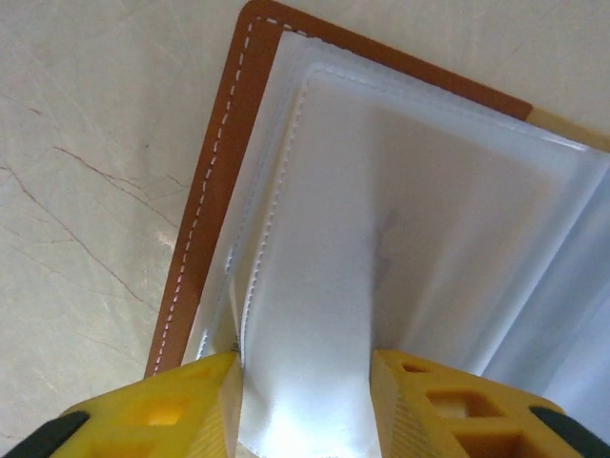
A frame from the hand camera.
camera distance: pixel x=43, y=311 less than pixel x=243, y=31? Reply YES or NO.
NO.

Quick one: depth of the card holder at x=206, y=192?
0.087 metres.

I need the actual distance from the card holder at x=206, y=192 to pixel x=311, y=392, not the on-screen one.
0.059 metres.

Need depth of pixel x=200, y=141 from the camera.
0.084 metres.

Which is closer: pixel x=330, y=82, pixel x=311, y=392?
Pixel x=330, y=82.

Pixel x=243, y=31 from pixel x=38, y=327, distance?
0.099 metres.

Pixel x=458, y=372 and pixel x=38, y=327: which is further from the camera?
Pixel x=38, y=327.

